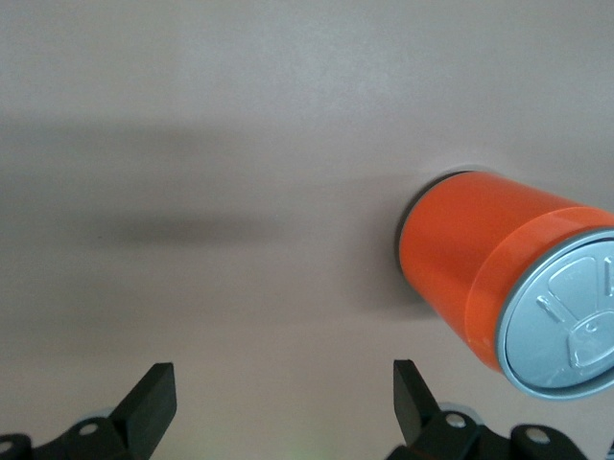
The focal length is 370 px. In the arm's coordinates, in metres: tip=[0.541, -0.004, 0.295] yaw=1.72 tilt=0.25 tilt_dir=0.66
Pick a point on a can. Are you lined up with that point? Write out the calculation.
Can: at (499, 279)
Going straight down, the gripper lands at: (266, 200)
Error right in the picture ≈ 0.187 m
Error up in the picture ≈ -0.030 m
Picture right, in the arm's axes = (cos(yaw), sin(yaw)) = (cos(1.72), sin(1.72)) = (-0.149, 0.989)
Picture up, in the arm's axes = (-sin(yaw), cos(yaw)) = (-0.989, -0.149)
Move = error right × picture right + error up × picture up = 0.187 × (-0.149, 0.989) + (-0.030) × (-0.989, -0.149) = (0.002, 0.189) m
Target = tip + move = (0.541, -0.004) + (0.002, 0.189) = (0.543, 0.185) m
Length of the move = √(0.002² + 0.189²) = 0.189 m
Lined up (within 0.02 m)? 0.189 ≥ 0.02, so no
